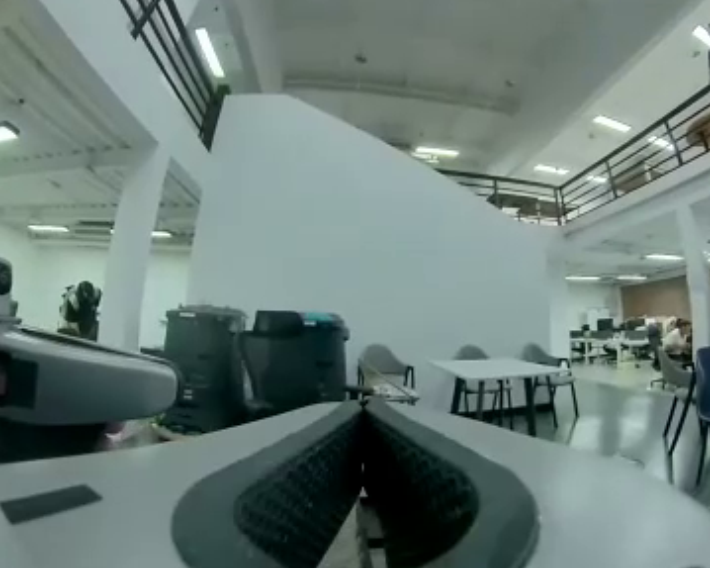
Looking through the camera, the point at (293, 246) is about 287 cm away.
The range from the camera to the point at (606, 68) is 320 cm.
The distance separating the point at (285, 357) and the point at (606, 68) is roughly 609 cm.
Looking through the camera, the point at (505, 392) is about 288 cm away.
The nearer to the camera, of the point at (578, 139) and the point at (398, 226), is the point at (398, 226).
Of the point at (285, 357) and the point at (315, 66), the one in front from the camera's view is the point at (285, 357).
